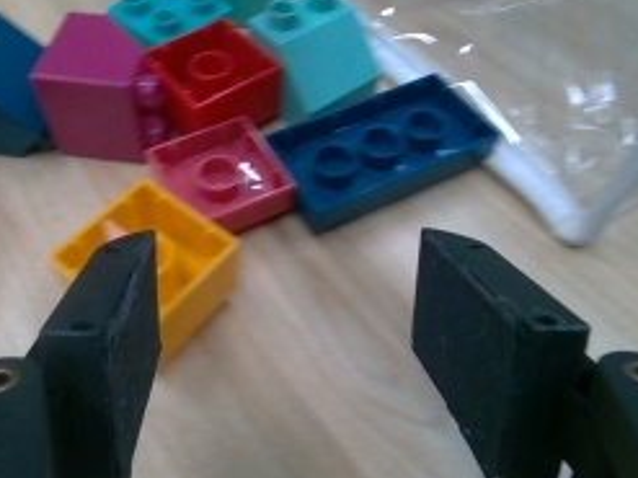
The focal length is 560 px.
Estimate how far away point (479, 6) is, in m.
0.224
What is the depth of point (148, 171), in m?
0.175
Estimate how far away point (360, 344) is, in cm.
14.2
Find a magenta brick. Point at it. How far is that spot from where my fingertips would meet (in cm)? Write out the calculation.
Where the fingertips would meet: at (286, 265), depth ≈ 11.2 cm
Magenta brick: at (96, 83), depth ≈ 15.2 cm
Ahead = object depth - fingertip depth = 15.2 - 11.2 = 4.0 cm
Right of the fingertips ≈ -4.8 cm
Down from the fingertips ≈ -4.7 cm
Distance = √(ahead² + right² + down²) = √(4.0² + (-4.8)² + (-4.7)²) = 7.8 cm
